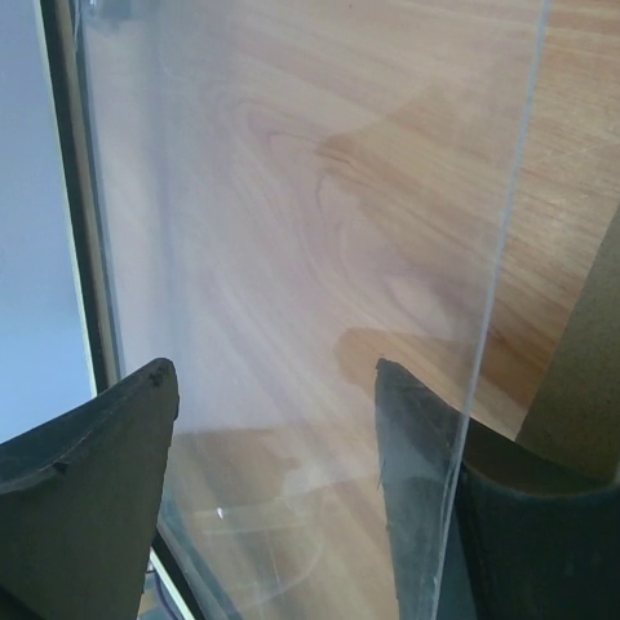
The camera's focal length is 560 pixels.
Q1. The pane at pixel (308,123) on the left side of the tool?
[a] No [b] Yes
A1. [a]

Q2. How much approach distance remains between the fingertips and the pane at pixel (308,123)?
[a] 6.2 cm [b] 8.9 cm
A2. [b]

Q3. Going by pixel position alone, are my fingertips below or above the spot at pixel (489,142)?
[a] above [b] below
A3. [b]

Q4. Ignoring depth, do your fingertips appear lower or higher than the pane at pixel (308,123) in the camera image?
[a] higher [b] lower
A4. [b]

